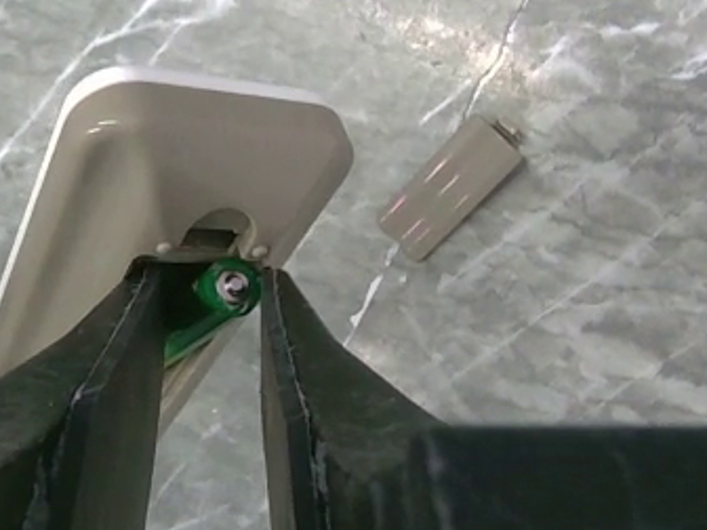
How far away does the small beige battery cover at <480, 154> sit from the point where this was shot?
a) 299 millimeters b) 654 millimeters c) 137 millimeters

a

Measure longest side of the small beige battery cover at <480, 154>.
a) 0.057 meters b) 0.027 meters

a

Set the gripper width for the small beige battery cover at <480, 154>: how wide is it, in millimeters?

24 millimeters

